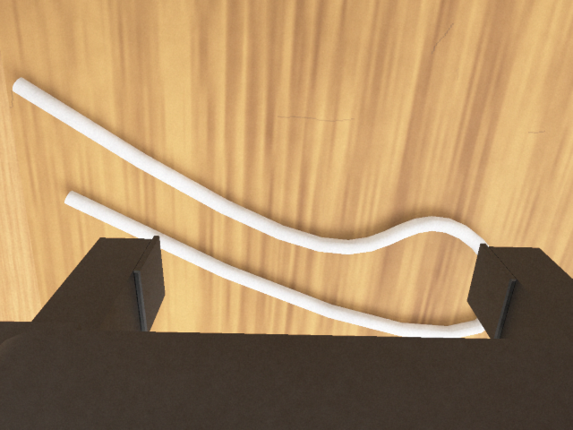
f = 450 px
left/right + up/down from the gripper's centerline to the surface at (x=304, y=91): Left by 2 millimeters / up by 34 millimeters
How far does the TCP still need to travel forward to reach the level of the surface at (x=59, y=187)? About 64 millimeters
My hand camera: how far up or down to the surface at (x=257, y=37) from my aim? Up by 52 millimeters
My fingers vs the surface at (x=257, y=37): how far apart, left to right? Left by 18 millimeters
